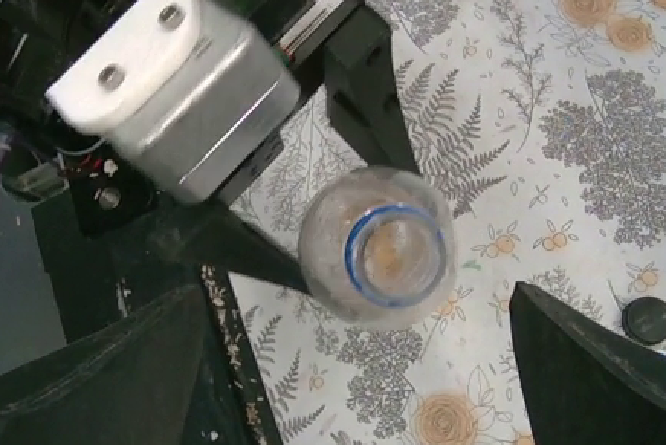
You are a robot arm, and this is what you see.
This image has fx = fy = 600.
If the camera faces along -z, as in OpenGL, which would have the larger z coordinate, the bottle @ (378, 256) or the black cap @ (648, 317)? -> the bottle
If the black cap @ (648, 317) were moved to exactly where the bottle @ (378, 256) is, would it look smaller in the photo? -> no
To pan the camera from the black cap @ (648, 317) toward the bottle @ (378, 256), which way should it not turn, right or left? -> right
If you cut the photo vertically between the bottle @ (378, 256) and the black cap @ (648, 317), would the black cap @ (648, 317) be on the right-hand piece? -> yes
